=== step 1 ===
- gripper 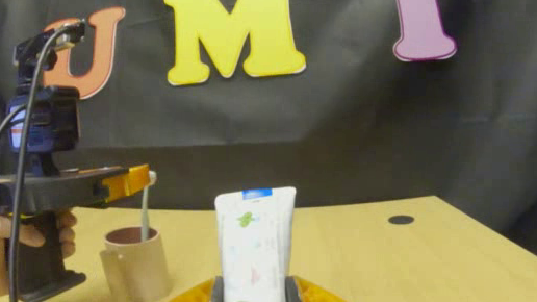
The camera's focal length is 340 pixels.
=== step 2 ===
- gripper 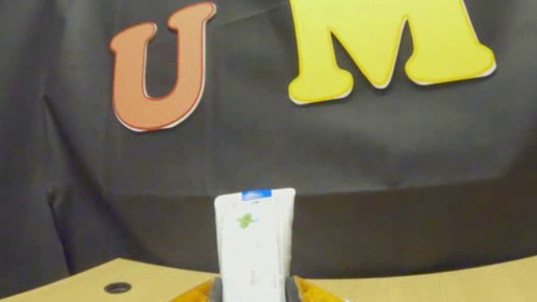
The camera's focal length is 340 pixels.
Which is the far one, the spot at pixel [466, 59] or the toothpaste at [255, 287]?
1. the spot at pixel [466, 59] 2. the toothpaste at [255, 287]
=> 1. the spot at pixel [466, 59]
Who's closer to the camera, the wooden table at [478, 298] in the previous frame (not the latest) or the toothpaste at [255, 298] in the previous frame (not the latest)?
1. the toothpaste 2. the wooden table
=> 1. the toothpaste
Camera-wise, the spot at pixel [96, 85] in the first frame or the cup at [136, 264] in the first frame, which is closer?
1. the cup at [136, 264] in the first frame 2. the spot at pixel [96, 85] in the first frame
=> 1. the cup at [136, 264] in the first frame
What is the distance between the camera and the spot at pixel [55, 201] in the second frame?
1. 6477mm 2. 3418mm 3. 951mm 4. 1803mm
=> 3. 951mm
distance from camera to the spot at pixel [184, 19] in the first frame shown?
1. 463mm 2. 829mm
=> 2. 829mm
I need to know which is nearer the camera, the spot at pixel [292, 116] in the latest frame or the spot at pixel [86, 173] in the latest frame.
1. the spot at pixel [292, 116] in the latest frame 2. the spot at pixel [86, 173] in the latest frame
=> 1. the spot at pixel [292, 116] in the latest frame
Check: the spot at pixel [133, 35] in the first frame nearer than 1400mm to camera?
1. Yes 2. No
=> 1. Yes
